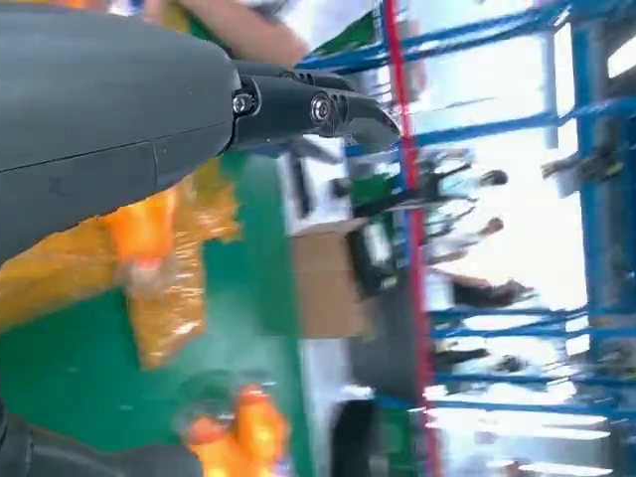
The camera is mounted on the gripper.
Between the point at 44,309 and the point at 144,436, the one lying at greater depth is the point at 144,436.
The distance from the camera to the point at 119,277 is 15 inches.
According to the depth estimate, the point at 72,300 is 14 inches from the camera.
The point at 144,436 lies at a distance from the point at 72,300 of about 6 inches.
